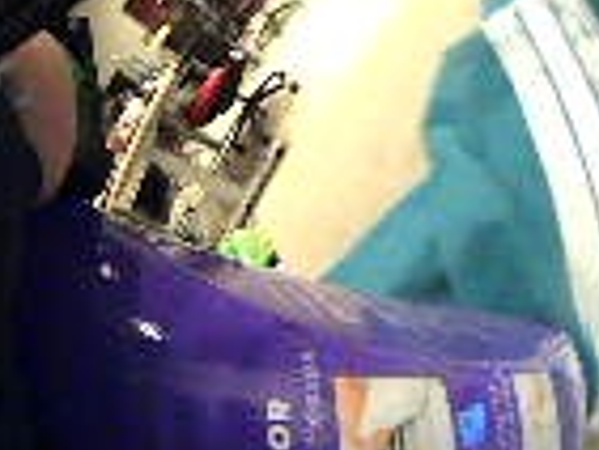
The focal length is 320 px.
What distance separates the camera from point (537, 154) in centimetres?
15.2

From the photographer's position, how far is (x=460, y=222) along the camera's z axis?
17.2cm

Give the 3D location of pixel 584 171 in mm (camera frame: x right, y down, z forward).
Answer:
(151, -21, 126)

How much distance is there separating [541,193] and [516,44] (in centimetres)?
10.1

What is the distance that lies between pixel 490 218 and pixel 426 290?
0.203 feet

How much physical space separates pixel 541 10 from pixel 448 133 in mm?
114

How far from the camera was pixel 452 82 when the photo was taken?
19.6 cm

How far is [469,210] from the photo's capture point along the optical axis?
0.562 feet

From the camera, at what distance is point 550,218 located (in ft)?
0.472

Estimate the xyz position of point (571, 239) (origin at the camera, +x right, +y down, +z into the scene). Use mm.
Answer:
(140, 17, 132)

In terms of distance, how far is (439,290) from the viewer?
0.189 m

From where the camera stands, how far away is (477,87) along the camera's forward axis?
0.180m

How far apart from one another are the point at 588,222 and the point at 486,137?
0.091 m

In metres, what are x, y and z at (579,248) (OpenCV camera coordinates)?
(0.140, 0.022, 0.127)

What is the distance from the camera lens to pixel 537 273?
0.476 feet

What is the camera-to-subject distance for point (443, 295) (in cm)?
18.8

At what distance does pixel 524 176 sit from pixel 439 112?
89mm
